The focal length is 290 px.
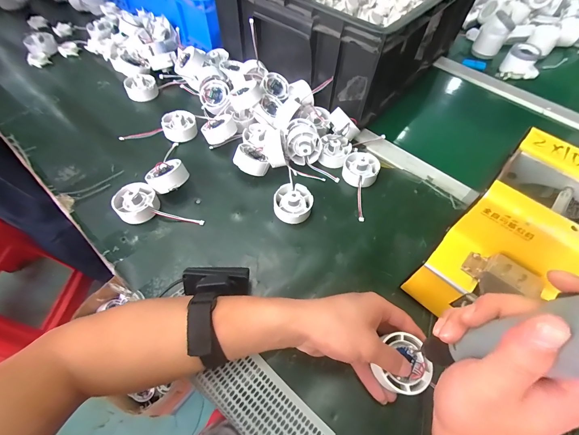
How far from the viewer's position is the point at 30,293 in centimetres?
117.9

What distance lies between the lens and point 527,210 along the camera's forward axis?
24.7 centimetres

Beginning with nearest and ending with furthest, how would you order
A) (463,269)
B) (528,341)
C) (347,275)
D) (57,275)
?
(528,341)
(463,269)
(347,275)
(57,275)

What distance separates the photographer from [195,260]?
0.366m

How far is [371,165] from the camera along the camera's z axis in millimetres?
448

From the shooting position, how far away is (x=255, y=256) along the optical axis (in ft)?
1.223

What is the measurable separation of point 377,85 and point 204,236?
1.169 feet

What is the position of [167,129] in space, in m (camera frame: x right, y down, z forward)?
(-0.203, -0.147, 0.478)

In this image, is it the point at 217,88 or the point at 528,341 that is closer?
the point at 528,341

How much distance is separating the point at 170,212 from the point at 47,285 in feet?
3.916

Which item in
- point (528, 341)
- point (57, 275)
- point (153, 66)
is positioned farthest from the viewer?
point (57, 275)

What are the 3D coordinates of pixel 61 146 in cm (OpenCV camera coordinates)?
(-43.7, -13.5, 54.7)

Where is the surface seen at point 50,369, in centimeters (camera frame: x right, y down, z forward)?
(-20.5, 13.0, 24.5)

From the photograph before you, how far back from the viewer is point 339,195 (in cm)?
43.6

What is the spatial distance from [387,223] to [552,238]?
184 millimetres

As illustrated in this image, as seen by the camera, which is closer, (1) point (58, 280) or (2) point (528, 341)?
(2) point (528, 341)

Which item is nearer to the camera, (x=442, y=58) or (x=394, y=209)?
(x=394, y=209)

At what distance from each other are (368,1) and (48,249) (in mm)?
1010

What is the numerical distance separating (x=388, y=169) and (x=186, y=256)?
1.088ft

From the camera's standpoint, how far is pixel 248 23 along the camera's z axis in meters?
0.497

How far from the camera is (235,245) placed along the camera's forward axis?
0.380 metres

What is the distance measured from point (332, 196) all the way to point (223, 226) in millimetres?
168

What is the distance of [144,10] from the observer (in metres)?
0.666
